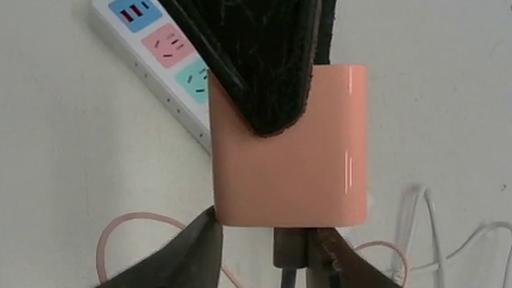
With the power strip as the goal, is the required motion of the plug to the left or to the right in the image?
Left.
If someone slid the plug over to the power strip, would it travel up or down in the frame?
Up.
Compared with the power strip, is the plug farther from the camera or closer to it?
Closer.
